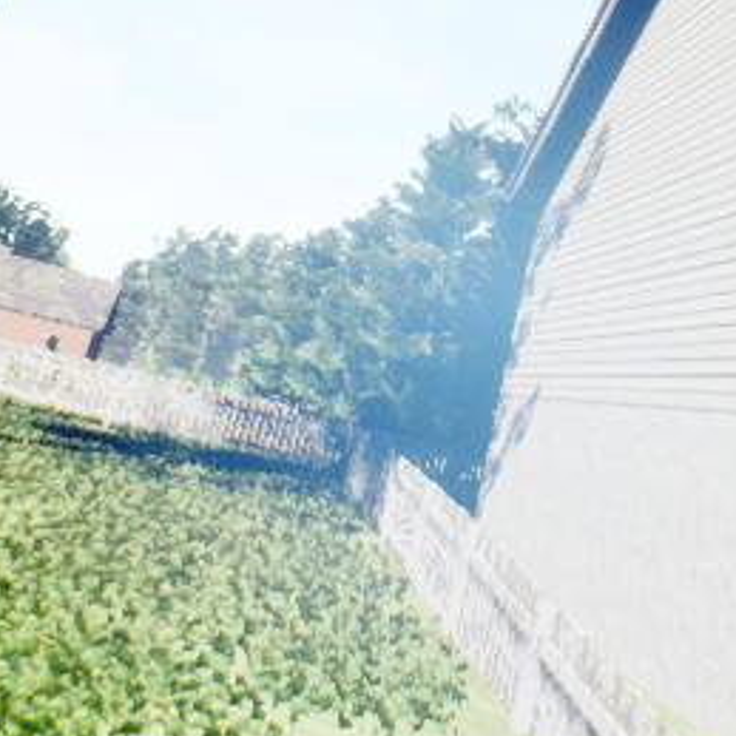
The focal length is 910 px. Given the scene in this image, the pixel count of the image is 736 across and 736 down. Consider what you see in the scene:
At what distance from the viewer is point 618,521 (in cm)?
1004

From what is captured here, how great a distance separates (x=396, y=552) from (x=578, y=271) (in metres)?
4.76

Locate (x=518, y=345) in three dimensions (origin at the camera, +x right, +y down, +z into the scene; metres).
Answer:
(2.48, -0.44, 14.64)

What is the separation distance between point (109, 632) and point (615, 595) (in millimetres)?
5380

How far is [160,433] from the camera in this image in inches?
971

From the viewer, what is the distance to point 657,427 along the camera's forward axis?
31.4 feet

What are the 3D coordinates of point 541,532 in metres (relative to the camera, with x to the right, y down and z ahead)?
(2.29, 2.04, 12.08)

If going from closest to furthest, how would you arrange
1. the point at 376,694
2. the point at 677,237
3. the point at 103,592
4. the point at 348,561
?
the point at 376,694 < the point at 103,592 < the point at 677,237 < the point at 348,561

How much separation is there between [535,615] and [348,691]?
139 cm

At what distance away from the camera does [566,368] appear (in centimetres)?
1241

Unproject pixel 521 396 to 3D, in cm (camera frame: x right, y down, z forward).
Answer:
(239, 36, 1397)

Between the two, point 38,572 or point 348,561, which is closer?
point 38,572

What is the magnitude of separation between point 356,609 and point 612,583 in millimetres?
2757

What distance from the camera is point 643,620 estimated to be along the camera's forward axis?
29.9 feet

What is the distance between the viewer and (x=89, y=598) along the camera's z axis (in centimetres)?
739

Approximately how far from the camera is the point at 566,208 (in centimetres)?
1381

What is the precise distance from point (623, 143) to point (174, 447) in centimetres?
1327

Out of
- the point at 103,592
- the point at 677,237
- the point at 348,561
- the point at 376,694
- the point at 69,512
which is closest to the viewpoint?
the point at 376,694

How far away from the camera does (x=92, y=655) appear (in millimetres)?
6118

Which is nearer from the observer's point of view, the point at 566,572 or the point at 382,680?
the point at 382,680

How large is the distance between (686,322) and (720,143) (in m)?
2.02

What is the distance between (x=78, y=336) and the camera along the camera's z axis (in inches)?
2953

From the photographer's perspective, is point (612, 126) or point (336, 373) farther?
point (336, 373)
